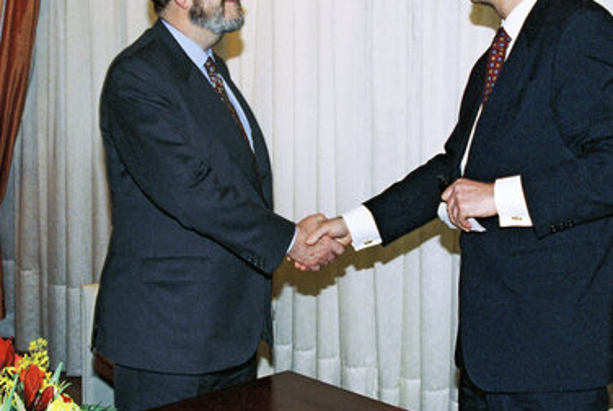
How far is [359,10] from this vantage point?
12.2 ft

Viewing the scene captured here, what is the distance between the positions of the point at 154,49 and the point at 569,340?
136cm

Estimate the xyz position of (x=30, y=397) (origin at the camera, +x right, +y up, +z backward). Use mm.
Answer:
(-464, -320, -1563)

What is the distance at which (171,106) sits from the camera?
252 centimetres

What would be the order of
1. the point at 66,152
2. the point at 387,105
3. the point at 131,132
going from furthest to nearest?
the point at 66,152 → the point at 387,105 → the point at 131,132

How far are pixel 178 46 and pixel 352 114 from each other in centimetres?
129

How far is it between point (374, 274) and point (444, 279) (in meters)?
0.35

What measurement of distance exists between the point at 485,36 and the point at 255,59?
4.06 ft

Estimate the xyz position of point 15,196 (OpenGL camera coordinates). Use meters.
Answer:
(-1.75, 0.06, -5.54)

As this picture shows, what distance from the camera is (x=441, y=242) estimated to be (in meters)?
3.50

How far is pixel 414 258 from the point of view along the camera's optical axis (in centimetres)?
361

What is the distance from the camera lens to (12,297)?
5.69 m

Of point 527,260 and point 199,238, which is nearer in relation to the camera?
point 527,260

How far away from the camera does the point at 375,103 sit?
12.0 feet

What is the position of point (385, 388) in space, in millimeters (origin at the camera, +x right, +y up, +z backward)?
(324, -745, -3762)

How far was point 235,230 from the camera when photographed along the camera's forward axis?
8.19ft

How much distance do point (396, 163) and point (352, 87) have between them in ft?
1.28

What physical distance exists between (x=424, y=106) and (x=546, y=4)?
4.35 ft

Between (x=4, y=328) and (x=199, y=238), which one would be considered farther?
(x=4, y=328)

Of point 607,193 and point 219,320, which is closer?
point 607,193

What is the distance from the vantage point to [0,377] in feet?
5.15

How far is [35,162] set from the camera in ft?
17.7

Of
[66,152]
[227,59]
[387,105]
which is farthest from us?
[66,152]
